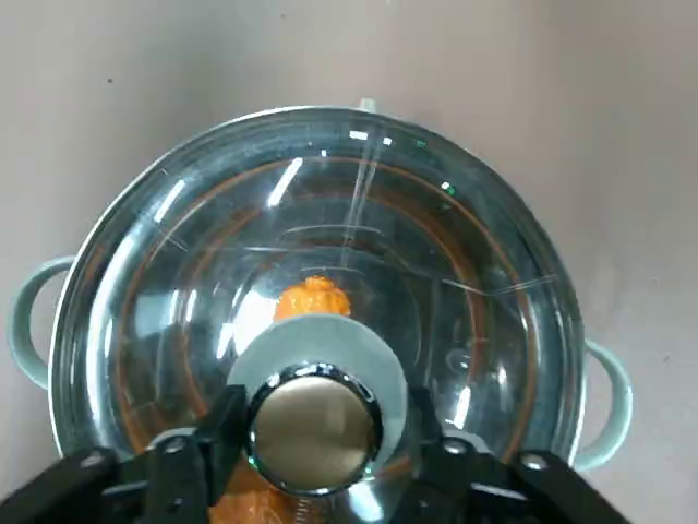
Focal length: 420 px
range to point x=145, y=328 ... 0.21 m
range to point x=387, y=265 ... 0.24 m
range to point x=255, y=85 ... 0.33 m
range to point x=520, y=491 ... 0.10 m
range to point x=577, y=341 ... 0.19 m
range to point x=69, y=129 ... 0.32 m
